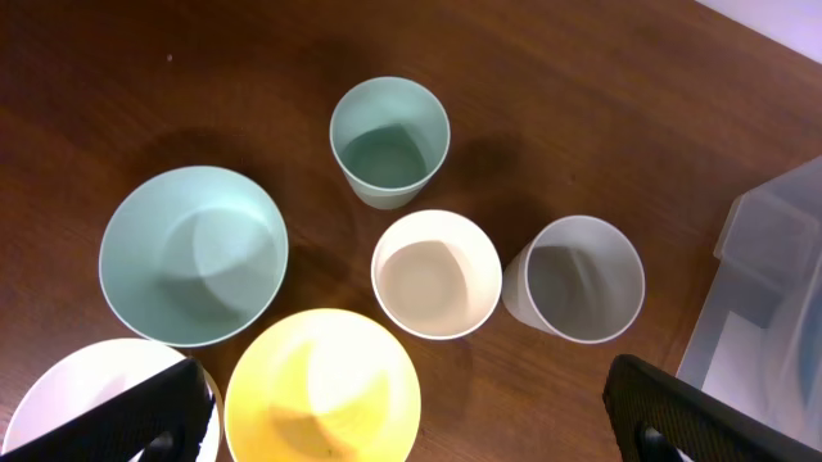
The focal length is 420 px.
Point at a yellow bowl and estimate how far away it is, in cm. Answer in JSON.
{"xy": [324, 386], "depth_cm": 30.3}
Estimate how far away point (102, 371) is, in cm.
28.2
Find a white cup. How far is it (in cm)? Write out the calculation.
Location: (574, 275)
Edges: (533, 240), (623, 330)
Size in pixels = sqrt((623 - 533)^2 + (330 - 240)^2) = 127 px
Real size: about 9.1 cm
Depth = focal length * real size / size in pixels = 420 * 9.1 / 127 = 30.1 cm
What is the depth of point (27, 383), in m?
0.289
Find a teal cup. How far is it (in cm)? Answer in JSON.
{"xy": [195, 239], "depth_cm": 31.8}
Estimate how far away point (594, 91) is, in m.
0.383
